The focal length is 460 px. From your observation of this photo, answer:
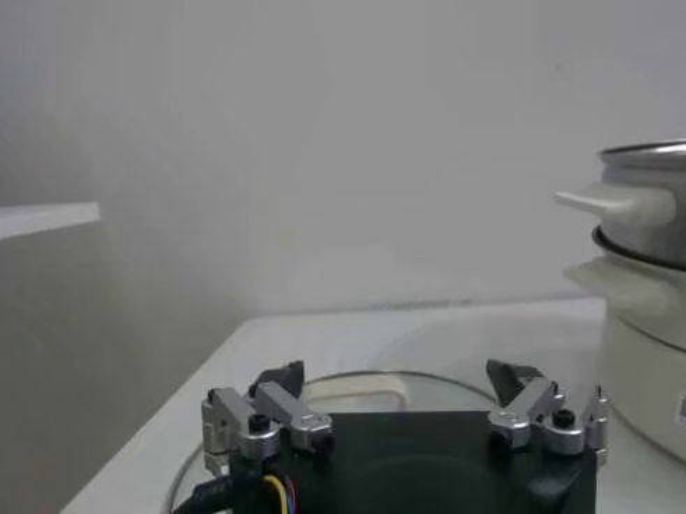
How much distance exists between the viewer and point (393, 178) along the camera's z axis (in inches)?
26.00

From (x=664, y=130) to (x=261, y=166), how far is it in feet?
1.84

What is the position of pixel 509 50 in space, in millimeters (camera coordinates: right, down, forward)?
(222, -275, 598)

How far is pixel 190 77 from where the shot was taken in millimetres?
667

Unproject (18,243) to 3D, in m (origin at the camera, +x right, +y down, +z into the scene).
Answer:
(-0.519, -0.021, 0.767)

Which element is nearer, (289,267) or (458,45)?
(458,45)

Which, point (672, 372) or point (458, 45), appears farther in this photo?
point (458, 45)

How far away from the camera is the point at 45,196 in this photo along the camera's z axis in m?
0.74

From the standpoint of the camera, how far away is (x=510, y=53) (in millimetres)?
599

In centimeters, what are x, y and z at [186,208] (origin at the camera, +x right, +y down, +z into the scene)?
(-23.7, -7.3, 71.5)

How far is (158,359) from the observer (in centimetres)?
78.6

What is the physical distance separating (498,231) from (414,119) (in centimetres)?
20.0

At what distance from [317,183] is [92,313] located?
1.440ft

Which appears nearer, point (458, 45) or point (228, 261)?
point (458, 45)

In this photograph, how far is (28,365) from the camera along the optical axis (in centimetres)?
82.5

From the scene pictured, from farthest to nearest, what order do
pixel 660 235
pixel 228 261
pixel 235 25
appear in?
pixel 228 261
pixel 235 25
pixel 660 235

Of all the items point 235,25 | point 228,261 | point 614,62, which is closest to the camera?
point 614,62

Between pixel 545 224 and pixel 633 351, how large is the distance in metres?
0.34

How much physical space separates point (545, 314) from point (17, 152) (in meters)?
0.82

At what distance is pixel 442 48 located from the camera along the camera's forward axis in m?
0.61

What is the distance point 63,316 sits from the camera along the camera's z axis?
2.597ft

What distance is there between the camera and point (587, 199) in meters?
0.32

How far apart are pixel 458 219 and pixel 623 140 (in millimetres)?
247
